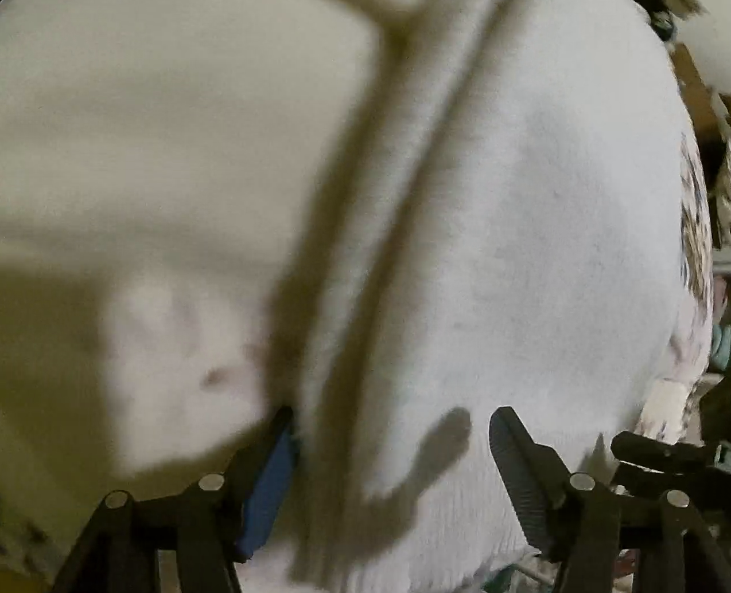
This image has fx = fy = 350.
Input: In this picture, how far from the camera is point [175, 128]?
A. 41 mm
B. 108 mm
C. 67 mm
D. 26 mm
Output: C
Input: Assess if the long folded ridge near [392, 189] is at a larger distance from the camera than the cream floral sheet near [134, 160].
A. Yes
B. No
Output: A
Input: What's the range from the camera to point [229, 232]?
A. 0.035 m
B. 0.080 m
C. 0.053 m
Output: B
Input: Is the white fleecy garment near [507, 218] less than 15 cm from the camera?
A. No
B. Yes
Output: B
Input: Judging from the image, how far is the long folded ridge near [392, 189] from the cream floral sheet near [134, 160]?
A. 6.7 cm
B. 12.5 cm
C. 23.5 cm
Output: A
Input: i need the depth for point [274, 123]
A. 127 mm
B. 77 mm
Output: B
